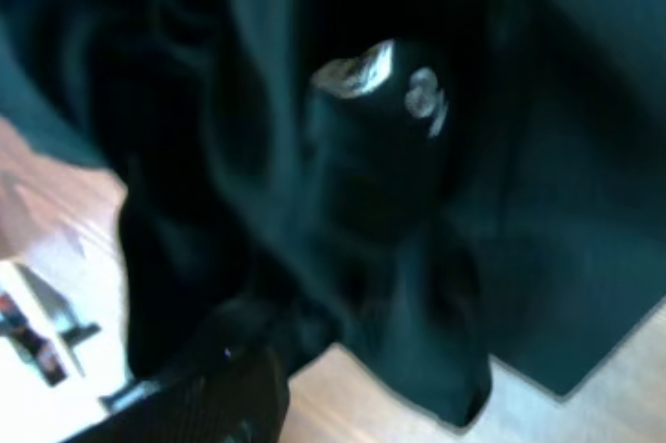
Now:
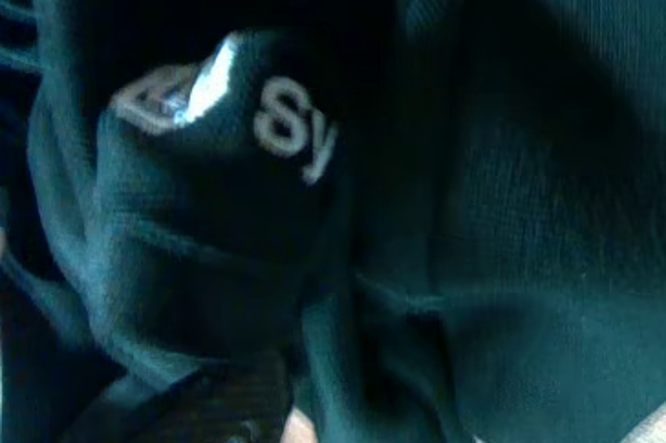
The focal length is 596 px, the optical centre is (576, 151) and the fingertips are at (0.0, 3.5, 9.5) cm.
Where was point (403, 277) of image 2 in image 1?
[478, 212]
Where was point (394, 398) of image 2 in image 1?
[447, 313]
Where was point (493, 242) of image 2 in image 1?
[546, 187]
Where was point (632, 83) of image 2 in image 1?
[636, 82]
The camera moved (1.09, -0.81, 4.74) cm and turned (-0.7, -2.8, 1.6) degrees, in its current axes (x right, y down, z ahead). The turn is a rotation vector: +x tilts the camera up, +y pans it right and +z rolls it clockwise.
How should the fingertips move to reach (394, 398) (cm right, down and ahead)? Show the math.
Match in image 1: (447, 313)
Lens distortion: small
Corrected for the turn = (447, 313) rotated by (0.7, 2.8, -1.6) degrees = (482, 307)
Shift in y = 307 - 398 = -91 px
Pixels from centre = 307 - 151 = 156 px
Depth = (focal length × move down - pixels from centre × move ahead) / shift = (596 × (-0.81) - 156 × 4.74) / (-91) = (-482.76 - 739.44) / (-91) = -1222.2 / (-91) = 13.4 cm
Right of the camera = (x - centre x) × depth / focal length = (394 - 576) × 13.4 / 596 = -4.1 cm
Down from the camera = (y - centre y) × depth / focal length = (398 - 151) × 13.4 / 596 = 5.6 cm
From the fingertips = (right, down, depth) - fingertips = (-4.1, 5.6, 13.4) - (0.0, 3.5, 9.5) = (-4.1, 2.1, 3.9) cm
Between the fingers? no
